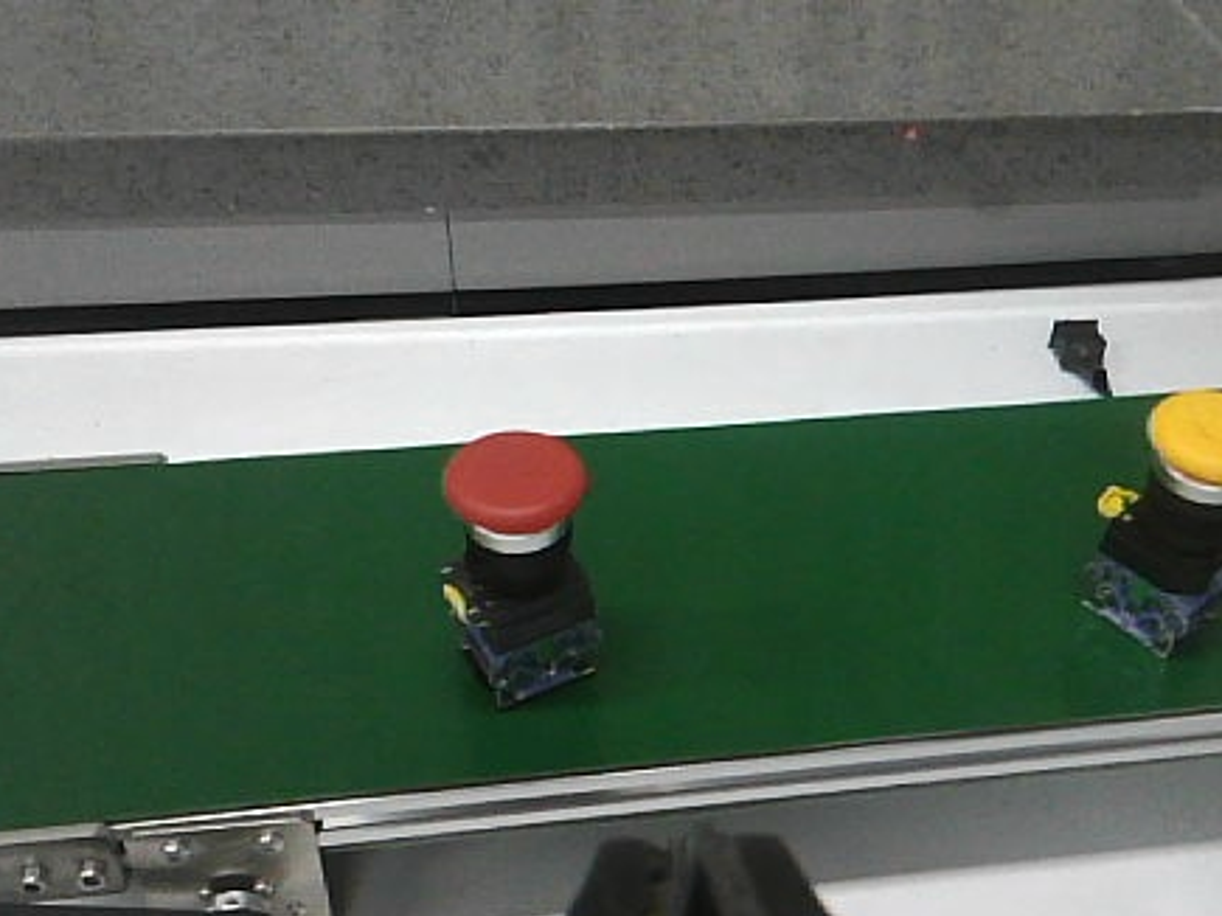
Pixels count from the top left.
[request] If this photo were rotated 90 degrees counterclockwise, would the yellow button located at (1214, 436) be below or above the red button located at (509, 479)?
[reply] Above
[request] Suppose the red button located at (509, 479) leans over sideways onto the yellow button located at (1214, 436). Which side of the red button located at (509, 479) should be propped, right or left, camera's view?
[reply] Right
